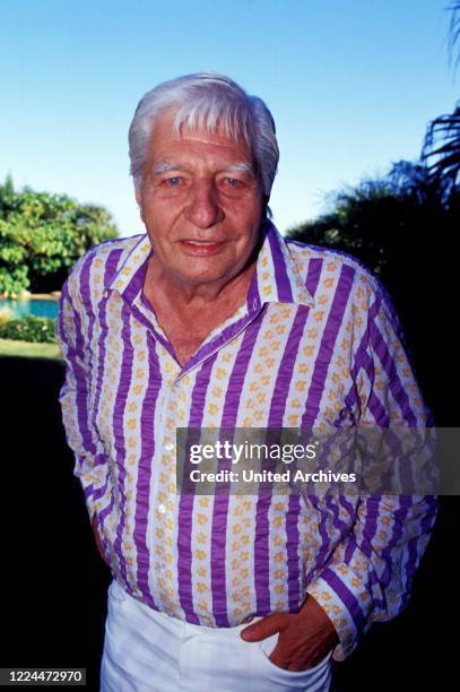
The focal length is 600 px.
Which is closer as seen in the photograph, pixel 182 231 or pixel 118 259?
pixel 182 231

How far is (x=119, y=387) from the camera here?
1.52 meters

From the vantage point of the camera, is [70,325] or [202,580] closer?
[202,580]

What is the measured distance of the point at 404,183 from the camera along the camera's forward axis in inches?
361

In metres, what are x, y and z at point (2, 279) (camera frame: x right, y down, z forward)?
(-6.41, -1.86, 16.88)

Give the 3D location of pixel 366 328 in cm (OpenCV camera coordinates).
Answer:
(32, -4, 139)

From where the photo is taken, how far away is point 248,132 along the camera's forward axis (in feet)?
4.61

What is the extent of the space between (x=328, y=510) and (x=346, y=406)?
0.26 m

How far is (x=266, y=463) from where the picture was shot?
4.64 feet

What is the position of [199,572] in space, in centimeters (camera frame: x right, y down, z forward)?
(-7, 53, 141)

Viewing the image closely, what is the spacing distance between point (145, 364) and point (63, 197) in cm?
1916

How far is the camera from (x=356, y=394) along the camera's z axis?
145 centimetres

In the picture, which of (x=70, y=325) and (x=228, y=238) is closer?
(x=228, y=238)

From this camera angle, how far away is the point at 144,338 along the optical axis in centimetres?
151

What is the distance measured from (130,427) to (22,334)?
14.9 meters

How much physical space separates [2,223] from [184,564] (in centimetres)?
1709

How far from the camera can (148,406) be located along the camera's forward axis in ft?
4.81

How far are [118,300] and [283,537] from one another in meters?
0.74

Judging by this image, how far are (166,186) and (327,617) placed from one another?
1.11 metres

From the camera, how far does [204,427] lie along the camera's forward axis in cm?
142

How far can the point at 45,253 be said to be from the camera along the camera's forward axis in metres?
17.6
